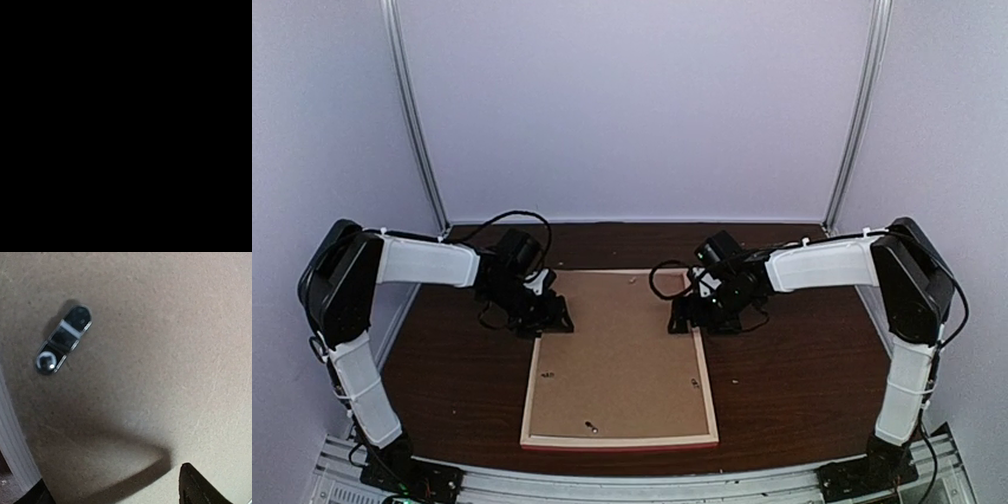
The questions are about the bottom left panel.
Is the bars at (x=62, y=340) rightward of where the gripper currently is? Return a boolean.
False
